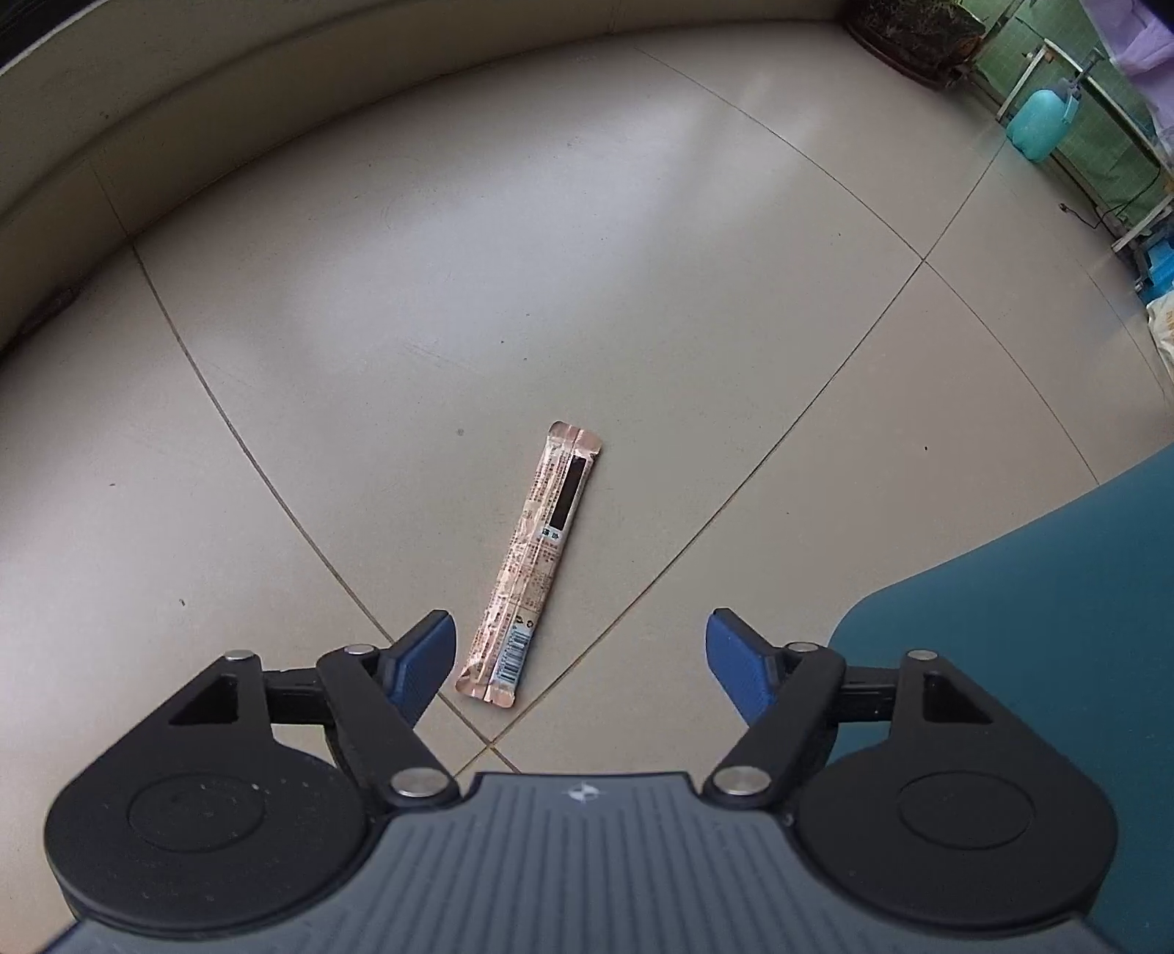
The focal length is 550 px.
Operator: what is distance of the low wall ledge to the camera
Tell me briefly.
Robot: Maybe 26.8 centimeters.
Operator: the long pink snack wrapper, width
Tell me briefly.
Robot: Best guess: 2.5 centimeters.
